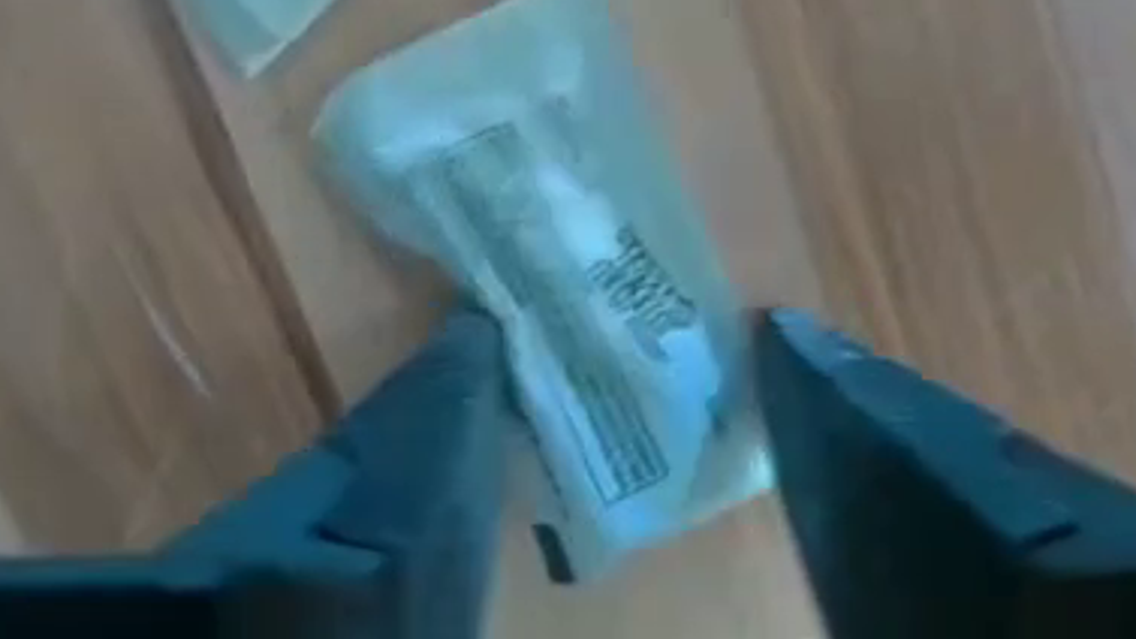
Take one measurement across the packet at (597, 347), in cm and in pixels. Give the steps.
Actual size ≈ 6.0 cm
Endpoints: (440, 32), (688, 528)
Size in the image = √((688 − 440)² + (528 − 32)²) = 555 px
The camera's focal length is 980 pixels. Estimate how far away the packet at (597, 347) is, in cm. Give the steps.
Depth = focal length × actual size ÷ size in the image = 980 × 6.0 ÷ 555 = 10.6 cm
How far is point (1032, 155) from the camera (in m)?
0.099
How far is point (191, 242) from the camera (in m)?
0.105
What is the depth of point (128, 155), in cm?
10.3
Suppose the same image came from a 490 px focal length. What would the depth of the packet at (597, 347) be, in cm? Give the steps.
Depth = focal length × actual size ÷ size in the image = 490 × 6.0 ÷ 555 = 5.3 cm
